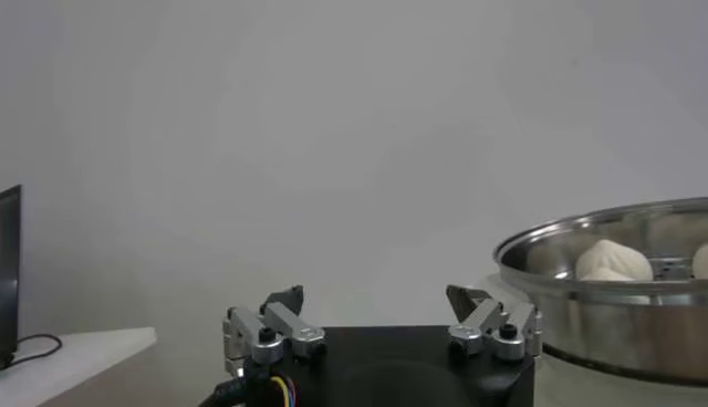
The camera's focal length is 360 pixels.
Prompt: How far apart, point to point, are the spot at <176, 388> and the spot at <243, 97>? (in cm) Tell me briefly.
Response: approx 58.5 centimeters

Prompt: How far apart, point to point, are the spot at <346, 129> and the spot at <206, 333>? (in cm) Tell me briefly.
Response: approx 47.7 centimeters

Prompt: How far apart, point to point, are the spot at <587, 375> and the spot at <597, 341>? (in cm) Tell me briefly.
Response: approx 3.3 centimeters

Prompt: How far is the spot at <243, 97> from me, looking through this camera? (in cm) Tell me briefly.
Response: Maybe 65.9 centimeters.

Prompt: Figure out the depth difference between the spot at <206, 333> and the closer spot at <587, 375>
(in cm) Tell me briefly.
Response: Roughly 42.5 centimeters farther from the camera.

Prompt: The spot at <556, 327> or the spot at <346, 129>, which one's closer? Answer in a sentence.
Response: The spot at <556, 327> is closer.

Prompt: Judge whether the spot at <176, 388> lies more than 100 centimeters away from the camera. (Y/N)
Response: N

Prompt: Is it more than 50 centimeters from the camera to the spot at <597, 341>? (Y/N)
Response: N

